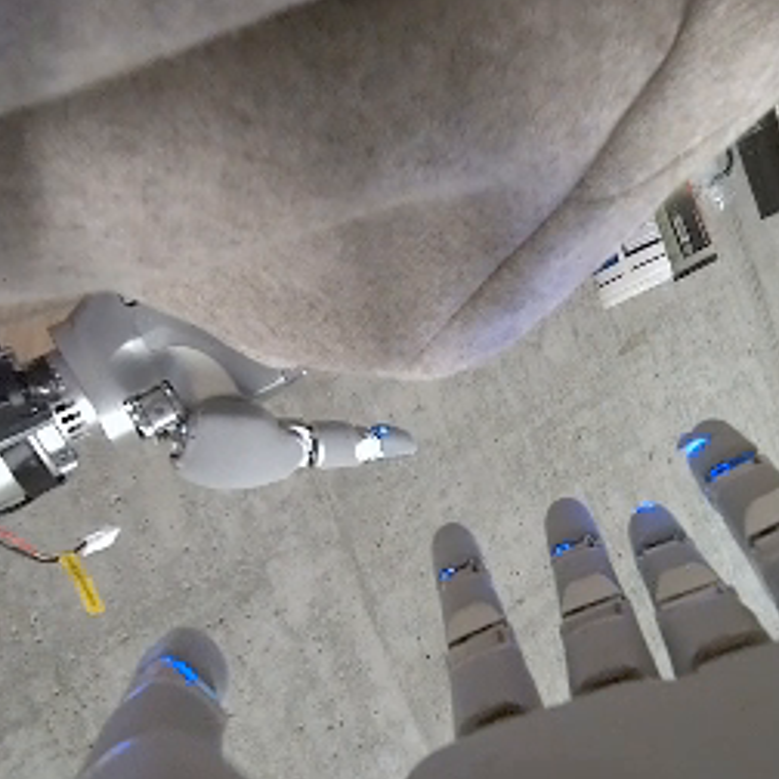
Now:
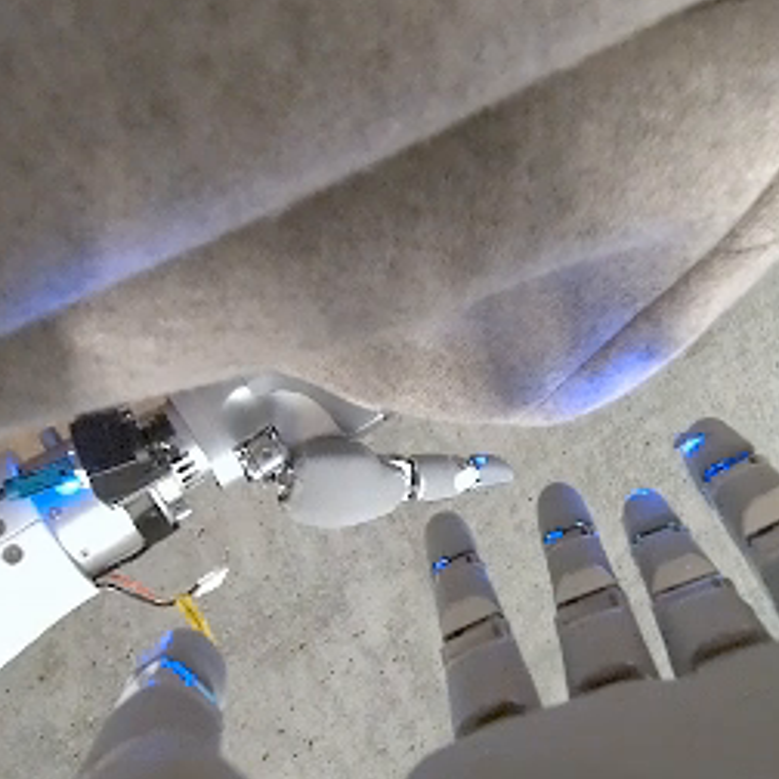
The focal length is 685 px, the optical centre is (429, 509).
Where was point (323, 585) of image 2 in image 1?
[244, 561]
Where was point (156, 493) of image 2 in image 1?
[35, 440]
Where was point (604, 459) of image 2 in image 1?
[535, 448]
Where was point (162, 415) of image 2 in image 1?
[44, 361]
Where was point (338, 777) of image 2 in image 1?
[253, 755]
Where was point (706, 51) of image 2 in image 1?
out of view
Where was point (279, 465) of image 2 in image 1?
[173, 422]
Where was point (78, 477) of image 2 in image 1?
out of view
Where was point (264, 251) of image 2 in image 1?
[81, 145]
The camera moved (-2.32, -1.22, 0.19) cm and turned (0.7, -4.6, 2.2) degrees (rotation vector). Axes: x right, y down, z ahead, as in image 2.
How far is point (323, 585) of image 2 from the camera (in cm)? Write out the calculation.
In image 1: (244, 561)
Lens distortion: small
With the camera's turn undone = (244, 561) rotated by (-0.7, 4.6, -2.2) degrees = (304, 574)
Parallax in x = 304 - 323 = -19 px
Pixels from centre = 304 - 429 = -125 px
Depth = (focal length × move right - pixels from centre × move ahead) / parallax = (685 × (-2.32) - (-125) × 0.19) / (-19) = (-1589.2 - (-23.75)) / (-19) = -1565.45 / (-19) = 82.4 cm
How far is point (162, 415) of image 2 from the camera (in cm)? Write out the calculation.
In image 1: (44, 361)
Lens distortion: small, but non-square pixels can throw off triangulation
Depth ≈ 30.5 cm
